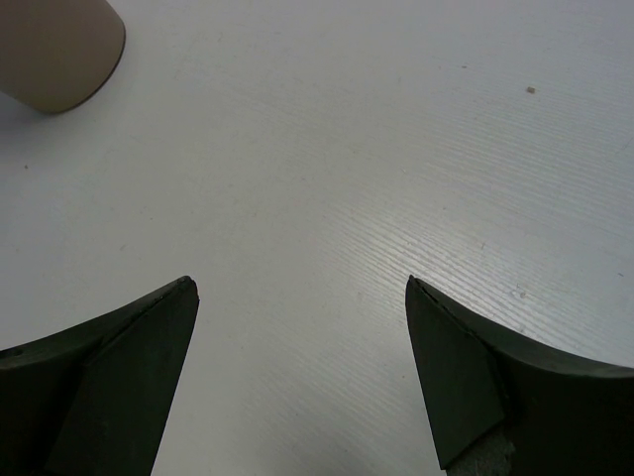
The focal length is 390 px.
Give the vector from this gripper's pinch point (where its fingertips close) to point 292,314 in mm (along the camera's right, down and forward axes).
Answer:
(-12, 37, 147)

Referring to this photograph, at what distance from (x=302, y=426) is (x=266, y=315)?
84 millimetres

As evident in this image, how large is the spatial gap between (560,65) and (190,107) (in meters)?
0.332

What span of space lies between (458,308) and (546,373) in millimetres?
50

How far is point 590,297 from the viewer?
240 mm

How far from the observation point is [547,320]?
244mm

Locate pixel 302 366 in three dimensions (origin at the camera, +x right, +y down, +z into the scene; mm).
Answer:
(-11, 89, 282)

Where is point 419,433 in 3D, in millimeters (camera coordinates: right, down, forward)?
(65, 121, 246)

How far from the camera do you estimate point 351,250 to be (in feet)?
0.977

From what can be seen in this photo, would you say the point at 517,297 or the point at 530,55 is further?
the point at 530,55

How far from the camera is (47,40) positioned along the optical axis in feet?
1.263

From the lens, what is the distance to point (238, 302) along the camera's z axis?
0.313 metres

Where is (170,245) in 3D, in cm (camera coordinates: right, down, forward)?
(-13.3, 0.1, 35.2)

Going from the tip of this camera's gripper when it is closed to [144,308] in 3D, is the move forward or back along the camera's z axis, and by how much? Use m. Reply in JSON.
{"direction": "back", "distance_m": 0.043}

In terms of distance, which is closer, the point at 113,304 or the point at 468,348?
the point at 468,348

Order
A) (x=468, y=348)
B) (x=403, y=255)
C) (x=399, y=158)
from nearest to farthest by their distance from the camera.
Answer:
(x=468, y=348) → (x=403, y=255) → (x=399, y=158)

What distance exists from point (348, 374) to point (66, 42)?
0.432 m

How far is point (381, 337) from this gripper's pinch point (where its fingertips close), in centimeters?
14.1

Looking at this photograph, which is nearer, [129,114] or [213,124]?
[213,124]

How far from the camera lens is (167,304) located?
0.391ft

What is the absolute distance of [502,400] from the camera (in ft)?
0.243

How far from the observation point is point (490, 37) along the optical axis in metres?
0.316

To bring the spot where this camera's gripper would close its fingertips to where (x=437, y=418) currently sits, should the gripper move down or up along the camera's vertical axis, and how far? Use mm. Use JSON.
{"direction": "down", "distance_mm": 35}

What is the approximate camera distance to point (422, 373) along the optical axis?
0.420ft

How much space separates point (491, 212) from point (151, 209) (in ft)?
0.984

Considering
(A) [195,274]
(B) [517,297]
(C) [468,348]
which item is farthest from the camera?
(A) [195,274]

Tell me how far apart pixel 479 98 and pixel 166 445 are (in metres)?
0.363
